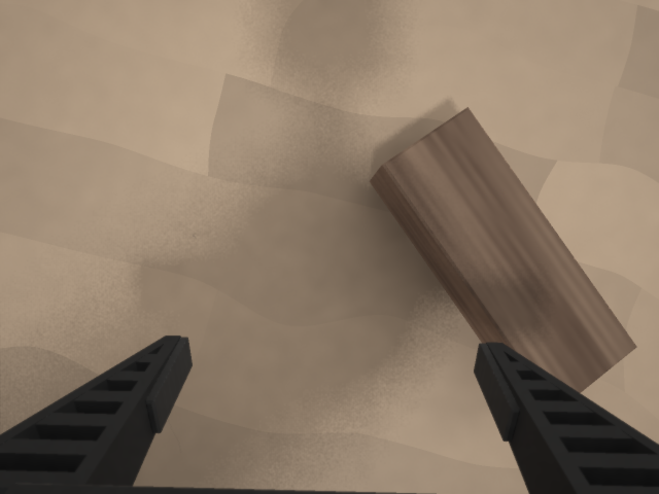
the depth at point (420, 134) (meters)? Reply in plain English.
From the viewpoint of this photo, point (420, 134) is 0.161 m away.

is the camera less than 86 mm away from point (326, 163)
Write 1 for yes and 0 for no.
0

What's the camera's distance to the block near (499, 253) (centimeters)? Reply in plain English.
Looking through the camera, the block near (499, 253) is about 13.5 cm away.

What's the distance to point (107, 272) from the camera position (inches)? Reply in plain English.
In this image, the depth of point (107, 272) is roughly 5.8 in.

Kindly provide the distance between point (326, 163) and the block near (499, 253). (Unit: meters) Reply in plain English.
Measured in 3D, the distance from point (326, 163) to the block near (499, 253) is 0.068 m.

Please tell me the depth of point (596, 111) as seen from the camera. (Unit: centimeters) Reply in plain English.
The distance between the lens and point (596, 111) is 16.8 cm.

